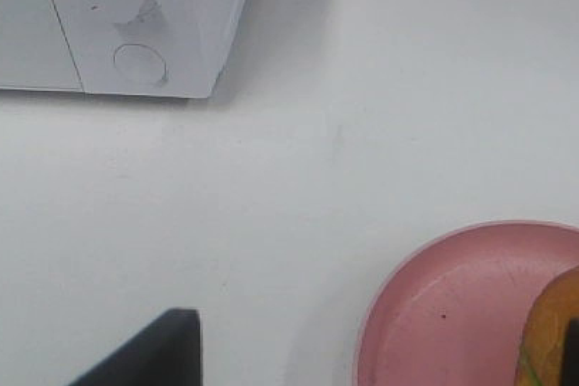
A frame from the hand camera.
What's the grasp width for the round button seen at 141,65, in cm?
3.5 cm
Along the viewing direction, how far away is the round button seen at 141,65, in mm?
504 mm
